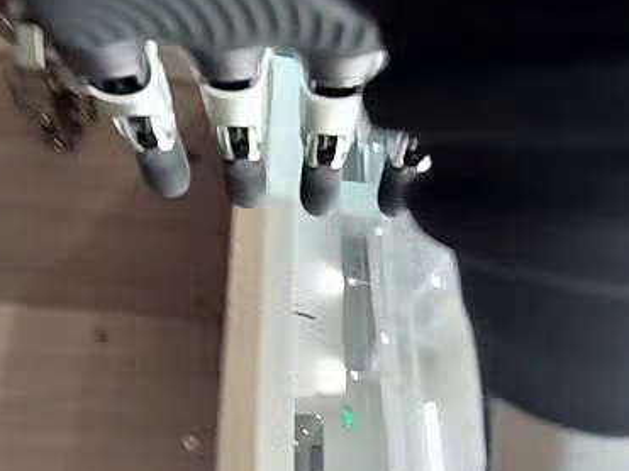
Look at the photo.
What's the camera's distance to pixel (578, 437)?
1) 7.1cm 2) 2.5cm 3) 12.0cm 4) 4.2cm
1) 7.1cm
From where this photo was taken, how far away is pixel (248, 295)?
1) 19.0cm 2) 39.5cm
1) 19.0cm
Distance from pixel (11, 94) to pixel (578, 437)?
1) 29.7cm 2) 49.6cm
1) 29.7cm
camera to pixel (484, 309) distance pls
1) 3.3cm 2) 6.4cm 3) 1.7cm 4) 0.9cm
2) 6.4cm
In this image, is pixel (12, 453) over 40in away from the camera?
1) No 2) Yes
1) No
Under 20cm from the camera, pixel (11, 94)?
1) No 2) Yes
1) No
